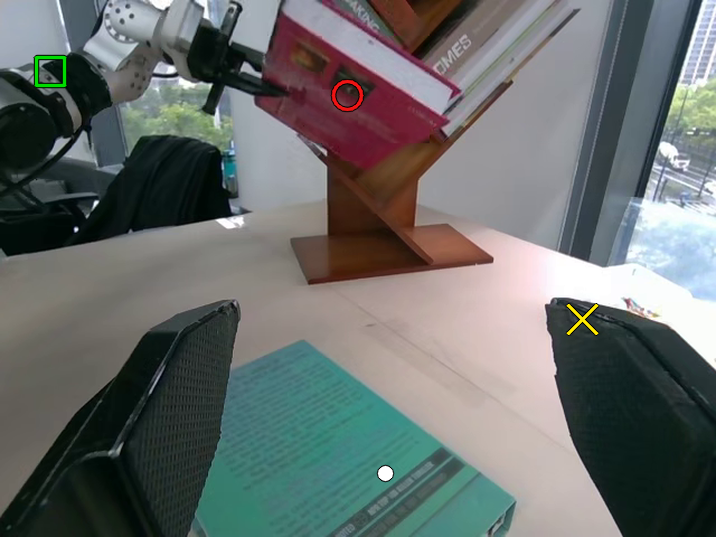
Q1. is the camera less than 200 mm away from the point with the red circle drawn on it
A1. Nope.

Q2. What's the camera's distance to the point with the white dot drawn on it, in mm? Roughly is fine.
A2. 304

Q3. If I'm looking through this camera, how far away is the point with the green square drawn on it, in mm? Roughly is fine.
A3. 432

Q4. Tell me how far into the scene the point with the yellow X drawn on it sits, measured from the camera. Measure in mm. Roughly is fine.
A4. 86

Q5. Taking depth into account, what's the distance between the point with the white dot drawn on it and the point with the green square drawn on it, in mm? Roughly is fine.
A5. 480

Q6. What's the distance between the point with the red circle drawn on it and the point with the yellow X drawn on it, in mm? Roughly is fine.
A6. 401

